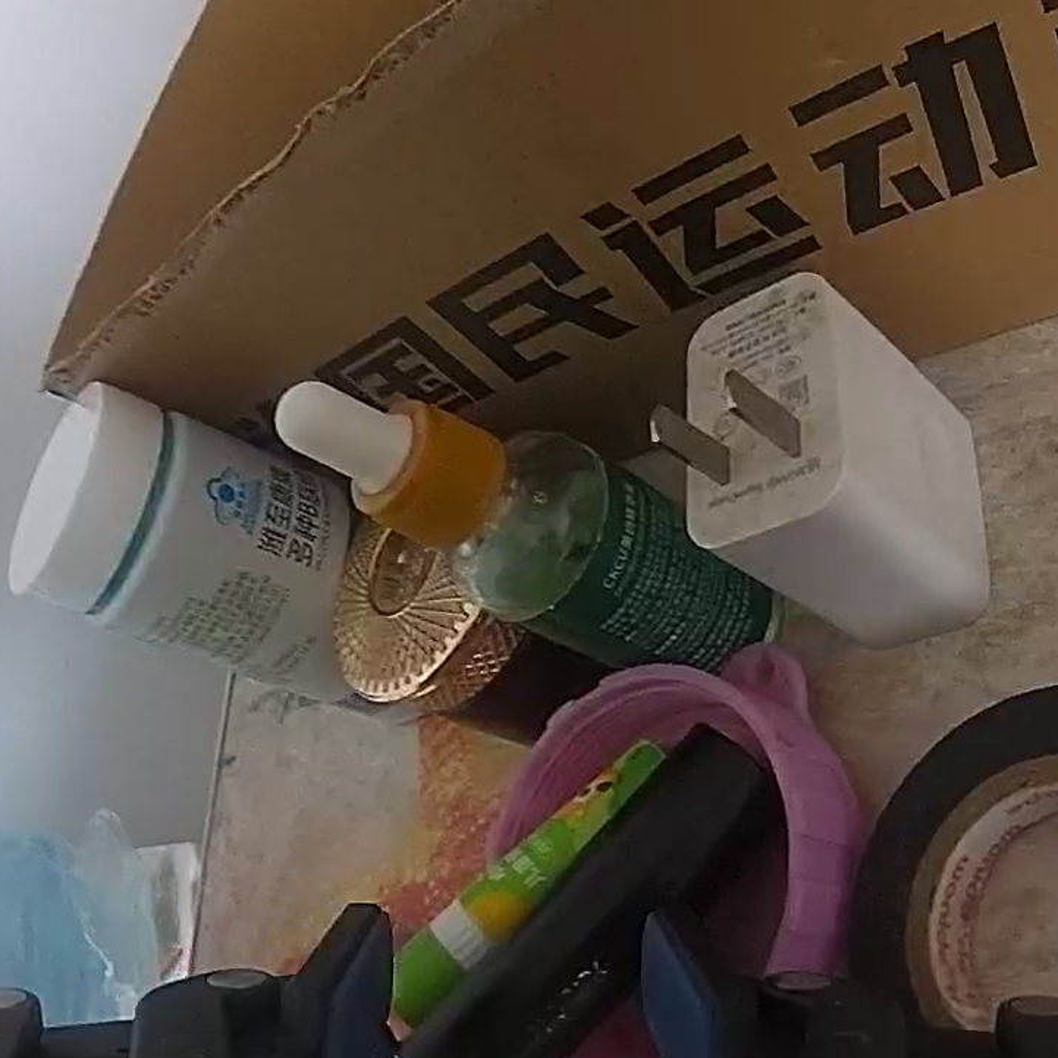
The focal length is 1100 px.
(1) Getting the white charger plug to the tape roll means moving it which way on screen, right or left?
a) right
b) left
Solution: a)
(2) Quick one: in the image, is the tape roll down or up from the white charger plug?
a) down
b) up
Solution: a)
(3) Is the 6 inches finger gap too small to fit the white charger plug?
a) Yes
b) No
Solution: b)
